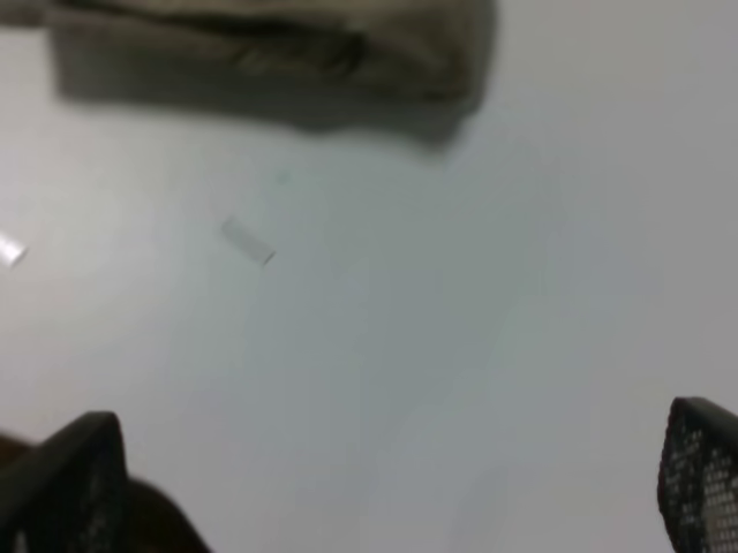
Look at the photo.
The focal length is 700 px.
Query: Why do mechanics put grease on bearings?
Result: Grease reduces friction and wear between the moving parts.
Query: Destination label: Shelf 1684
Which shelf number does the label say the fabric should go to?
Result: Shelf 1684
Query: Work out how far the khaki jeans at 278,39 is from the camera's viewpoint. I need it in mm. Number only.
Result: 329
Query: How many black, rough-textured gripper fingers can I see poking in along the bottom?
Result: Two
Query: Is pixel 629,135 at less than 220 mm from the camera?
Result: no
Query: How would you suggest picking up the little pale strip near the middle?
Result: Pinch it gently by its edges
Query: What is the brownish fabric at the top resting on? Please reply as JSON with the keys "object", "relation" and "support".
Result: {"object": "brownish fabric", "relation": "on", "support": "pale, smooth surface"}
